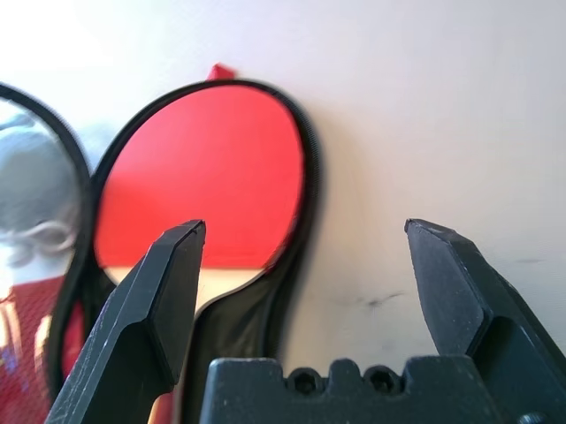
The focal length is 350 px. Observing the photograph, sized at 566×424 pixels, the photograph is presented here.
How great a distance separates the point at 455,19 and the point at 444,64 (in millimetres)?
46

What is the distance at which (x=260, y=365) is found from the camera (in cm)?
6.3

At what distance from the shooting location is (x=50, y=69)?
0.392 m

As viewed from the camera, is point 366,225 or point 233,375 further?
point 366,225

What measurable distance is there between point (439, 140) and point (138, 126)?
0.769 feet

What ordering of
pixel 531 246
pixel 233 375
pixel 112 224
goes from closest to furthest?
1. pixel 233 375
2. pixel 531 246
3. pixel 112 224

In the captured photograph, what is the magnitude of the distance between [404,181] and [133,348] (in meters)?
0.188

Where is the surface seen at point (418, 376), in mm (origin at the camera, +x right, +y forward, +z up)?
(24, 60, -29)

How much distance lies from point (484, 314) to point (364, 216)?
14.1 cm

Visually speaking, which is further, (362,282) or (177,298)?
(362,282)

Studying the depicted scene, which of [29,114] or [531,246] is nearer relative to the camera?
[531,246]

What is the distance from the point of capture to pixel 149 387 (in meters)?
0.083

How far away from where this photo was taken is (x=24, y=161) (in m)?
0.250

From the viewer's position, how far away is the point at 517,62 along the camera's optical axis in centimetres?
23.3

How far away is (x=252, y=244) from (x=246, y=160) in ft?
0.215

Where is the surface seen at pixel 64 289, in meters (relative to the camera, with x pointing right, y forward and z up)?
(-0.140, 0.226, -0.051)

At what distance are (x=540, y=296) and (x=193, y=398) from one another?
0.618ft

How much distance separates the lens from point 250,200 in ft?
0.772

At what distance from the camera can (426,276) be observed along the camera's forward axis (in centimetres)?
11.0

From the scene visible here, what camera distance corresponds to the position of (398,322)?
0.187m

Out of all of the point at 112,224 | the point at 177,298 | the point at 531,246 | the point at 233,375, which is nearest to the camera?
the point at 233,375

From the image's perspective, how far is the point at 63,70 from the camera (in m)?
0.385

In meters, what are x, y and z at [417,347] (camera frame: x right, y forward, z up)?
(0.072, 0.180, -0.070)
